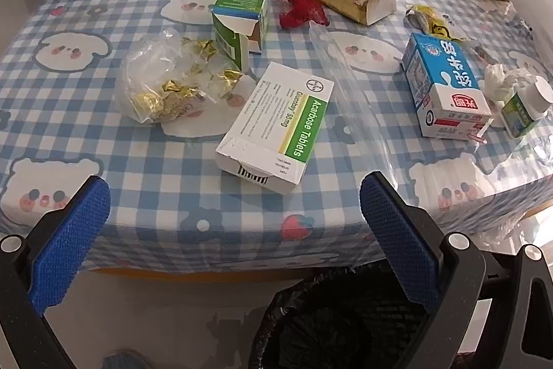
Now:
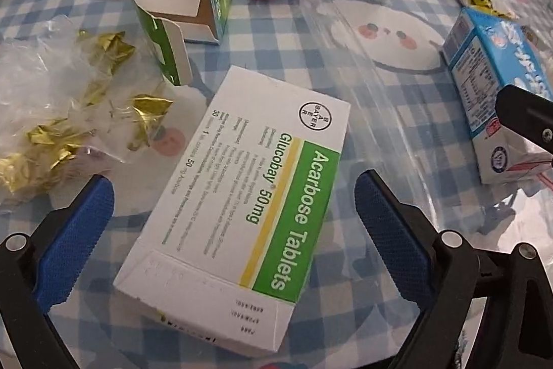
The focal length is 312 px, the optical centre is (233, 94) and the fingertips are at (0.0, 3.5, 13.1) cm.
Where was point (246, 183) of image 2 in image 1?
[280, 110]
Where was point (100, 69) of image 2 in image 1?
[201, 57]
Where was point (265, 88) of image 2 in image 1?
[288, 72]
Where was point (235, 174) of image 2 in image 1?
[275, 107]
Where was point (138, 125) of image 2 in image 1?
[224, 84]
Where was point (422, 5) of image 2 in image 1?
[392, 35]
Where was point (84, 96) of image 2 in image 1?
[189, 72]
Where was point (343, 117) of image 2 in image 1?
[329, 87]
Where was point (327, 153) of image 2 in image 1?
[320, 101]
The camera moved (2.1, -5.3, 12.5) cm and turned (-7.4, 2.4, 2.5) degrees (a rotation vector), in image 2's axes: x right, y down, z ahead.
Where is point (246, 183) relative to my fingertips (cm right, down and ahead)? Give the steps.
Same point in image 1: (280, 110)
Lens distortion: small
Without the rotation = (280, 110) rotated by (7.4, -2.4, -2.5) degrees = (267, 68)
Parallax in y = 68 − 183 = -115 px
Pixels from centre = 68 − 94 = -26 px
Depth = (focal length × move down − pixels from centre × move ahead) ÷ parallax = (312 × (-5.3) − (-26) × 12.5) ÷ (-115) = (-1653.6 − (-325)) ÷ (-115) = -1328.6 ÷ (-115) = 11.6 cm
Right of the camera = (x − centre x) × depth ÷ focal length = (246 − 233) × 11.6 ÷ 312 = 0.5 cm
Down from the camera = (y − centre y) × depth ÷ focal length = (183 − 94) × 11.6 ÷ 312 = 3.3 cm
From the fingertips = (right, down, depth) − fingertips = (0.5, 3.3, 11.6) − (0.0, 3.5, 13.1) = (0.5, -0.2, -1.5) cm
Would closing now pinch that exact spot? yes
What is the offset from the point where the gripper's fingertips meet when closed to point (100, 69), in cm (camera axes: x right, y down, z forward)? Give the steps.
Same point in image 1: (201, 57)
Lens distortion: too large to triangulate
Depth by eye ≈ 13.8 cm
Right of the camera ≈ -6.3 cm
Down from the camera ≈ -1.2 cm
From the fingertips = (right, down, depth) − fingertips = (-6.3, -1.2, 13.8) − (0.0, 3.5, 13.1) = (-6.3, -4.7, 0.7) cm
Would closing now pinch that exact spot? no
